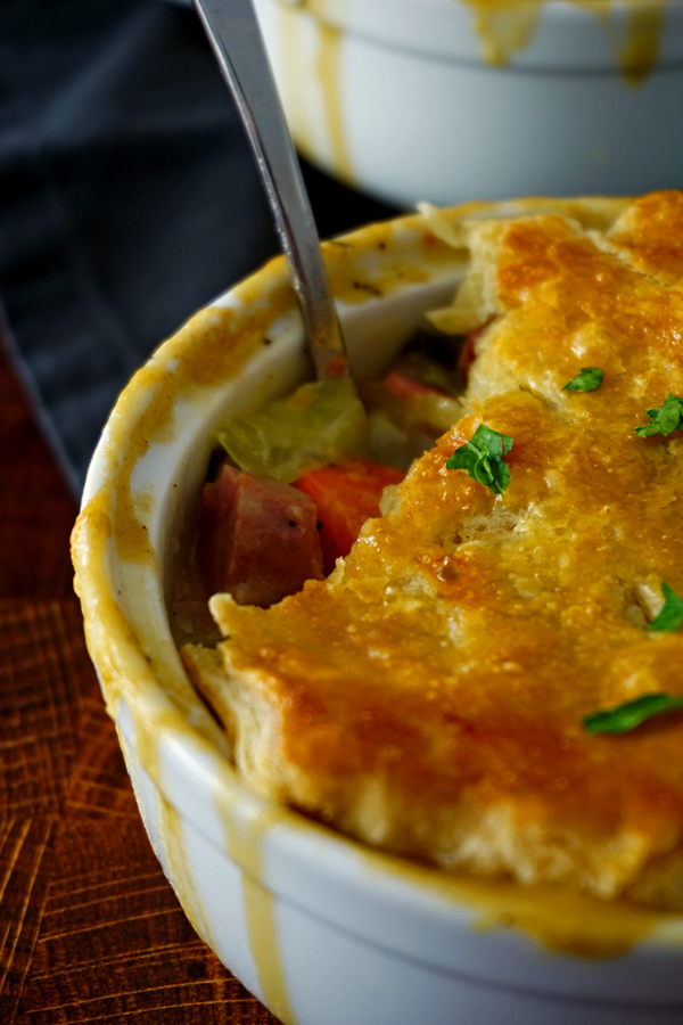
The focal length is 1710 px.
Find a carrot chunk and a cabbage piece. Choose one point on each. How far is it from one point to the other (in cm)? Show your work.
Carrot chunk: pixel (345, 501), depth ≈ 31.7 cm
Cabbage piece: pixel (299, 432), depth ≈ 33.6 cm
Offset in the image plane ≈ 1.6 cm
Depth offset = 33.6 - 31.7 = 1.9 cm
Straight-line distance = sqrt(offset in the image plane^2 + depth offset^2) = sqrt(1.6^2 + 1.9^2) = 2.5 cm
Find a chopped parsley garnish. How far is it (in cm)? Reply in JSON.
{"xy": [484, 458], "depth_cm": 29.8}
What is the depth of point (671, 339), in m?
0.315
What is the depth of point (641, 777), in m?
0.251
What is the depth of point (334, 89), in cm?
42.6
